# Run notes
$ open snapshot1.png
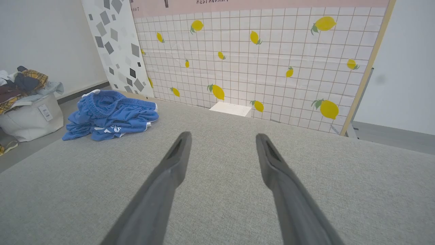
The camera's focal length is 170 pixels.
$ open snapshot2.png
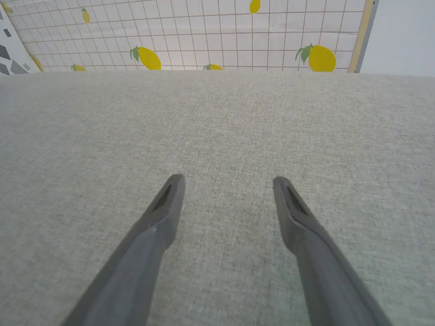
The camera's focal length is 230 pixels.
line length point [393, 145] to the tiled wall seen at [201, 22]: 0.724 metres.
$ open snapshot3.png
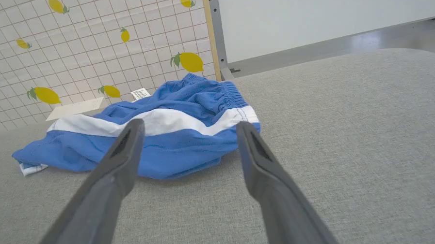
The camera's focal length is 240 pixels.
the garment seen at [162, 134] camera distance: 0.244 metres.
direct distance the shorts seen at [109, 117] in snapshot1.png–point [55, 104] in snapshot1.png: 1.270 metres.
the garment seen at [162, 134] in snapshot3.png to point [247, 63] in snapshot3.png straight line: 0.940 metres.
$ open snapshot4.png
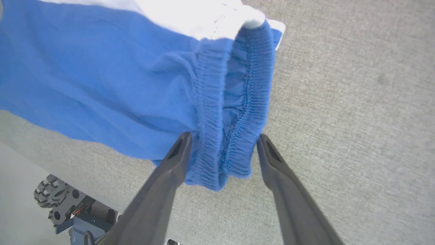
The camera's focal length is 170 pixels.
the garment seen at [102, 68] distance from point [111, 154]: 0.080 metres.
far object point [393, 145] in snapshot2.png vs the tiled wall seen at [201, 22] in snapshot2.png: The tiled wall seen at [201, 22] in snapshot2.png.
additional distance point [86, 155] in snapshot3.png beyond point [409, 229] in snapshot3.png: 0.068 metres.
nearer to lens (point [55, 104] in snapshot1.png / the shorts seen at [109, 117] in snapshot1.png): The shorts seen at [109, 117] in snapshot1.png.
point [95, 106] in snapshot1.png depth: 0.325 metres.
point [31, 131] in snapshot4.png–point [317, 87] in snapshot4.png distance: 0.295 metres.
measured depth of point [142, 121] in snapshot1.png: 0.386 metres.
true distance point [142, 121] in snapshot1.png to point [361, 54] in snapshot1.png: 0.805 metres.
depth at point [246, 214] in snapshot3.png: 0.208 metres.
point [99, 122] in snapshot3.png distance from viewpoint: 0.265 metres.
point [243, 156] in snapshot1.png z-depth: 0.304 metres.
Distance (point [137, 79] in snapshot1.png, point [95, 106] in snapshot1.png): 1.097 metres.
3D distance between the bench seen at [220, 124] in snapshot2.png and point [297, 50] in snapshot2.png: 0.635 metres.
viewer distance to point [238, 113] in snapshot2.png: 0.185 metres.
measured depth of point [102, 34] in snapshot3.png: 0.758 metres.
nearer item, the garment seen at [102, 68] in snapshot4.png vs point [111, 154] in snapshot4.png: The garment seen at [102, 68] in snapshot4.png.
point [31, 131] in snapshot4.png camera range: 0.185 metres.
